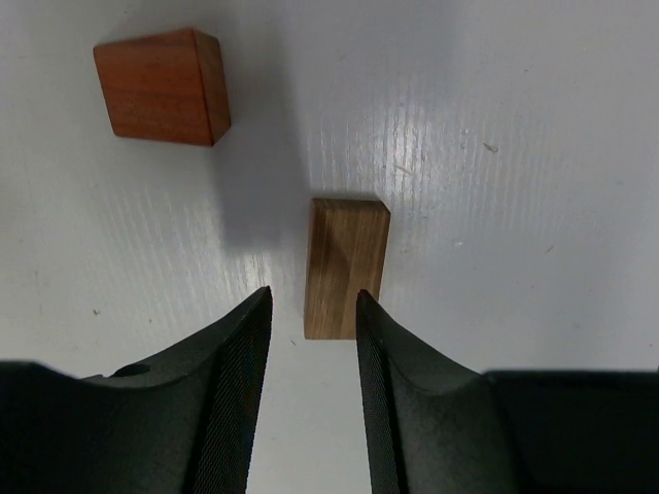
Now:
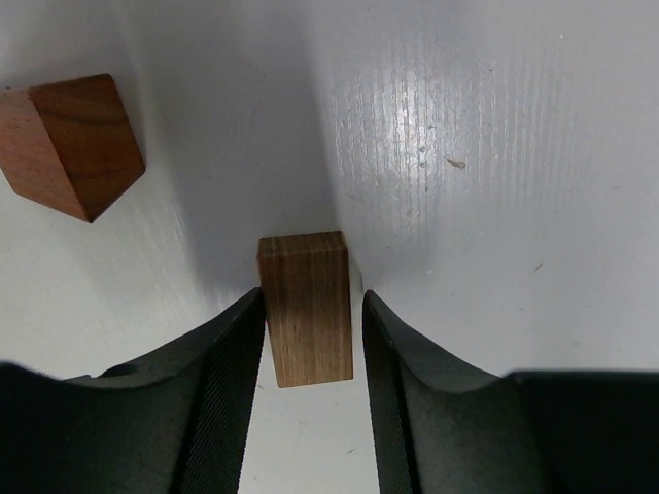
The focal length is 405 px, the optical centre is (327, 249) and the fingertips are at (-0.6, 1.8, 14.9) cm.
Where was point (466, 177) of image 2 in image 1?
[498, 160]
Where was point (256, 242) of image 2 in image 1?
[310, 201]
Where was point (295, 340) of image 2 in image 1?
[329, 293]
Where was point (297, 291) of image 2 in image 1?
[341, 245]
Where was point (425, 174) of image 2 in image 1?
[464, 154]
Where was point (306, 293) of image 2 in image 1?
[348, 249]
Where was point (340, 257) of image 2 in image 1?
[383, 219]
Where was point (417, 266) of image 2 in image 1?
[448, 237]
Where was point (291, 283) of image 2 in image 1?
[338, 237]
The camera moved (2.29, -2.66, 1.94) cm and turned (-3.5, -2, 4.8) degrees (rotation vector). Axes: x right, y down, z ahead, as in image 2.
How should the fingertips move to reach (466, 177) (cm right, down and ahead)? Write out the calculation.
Same point in image 1: (498, 160)
Lens distortion: small
With the camera's turn undone = (498, 160) rotated by (3.5, 2, -4.8) degrees = (509, 117)
Disparity in y = 117 - 177 = -60 px
Pixels from centre = 117 - 249 = -132 px
Depth = (focal length * move down - pixels from centre * move ahead) / disparity = (405 * (-2.66) - (-132) * 1.94) / (-60) = (-1077.3 - (-256.08)) / (-60) = -821.22 / (-60) = 13.7 cm
Right of the camera = (x - centre x) * depth / focal length = (466 - 327) * 13.7 / 405 = 4.7 cm
Down from the camera = (y - centre y) * depth / focal length = (177 - 249) * 13.7 / 405 = -2.4 cm
From the fingertips = (right, down, depth) - fingertips = (4.7, -2.4, 13.7) - (-0.6, 1.8, 14.9) = (5.3, -4.2, -1.2) cm
Between the fingers? no
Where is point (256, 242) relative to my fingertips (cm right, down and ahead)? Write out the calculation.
Same point in image 1: (310, 201)
Lens distortion: small
With the camera's turn undone = (310, 201) rotated by (3.5, 2, -4.8) degrees = (319, 177)
Disparity in y = 177 - 242 = -65 px
Pixels from centre = 177 - 249 = -72 px
Depth = (focal length * move down - pixels from centre * move ahead) / disparity = (405 * (-2.66) - (-72) * 1.94) / (-65) = (-1077.3 - (-139.68)) / (-65) = -937.62 / (-65) = 14.4 cm
Right of the camera = (x - centre x) * depth / focal length = (256 - 327) * 14.4 / 405 = -2.5 cm
Down from the camera = (y - centre y) * depth / focal length = (242 - 249) * 14.4 / 405 = -0.2 cm
From the fingertips = (right, down, depth) - fingertips = (-2.5, -0.2, 14.4) - (-0.6, 1.8, 14.9) = (-1.9, -2.0, -0.5) cm
Between the fingers? maybe
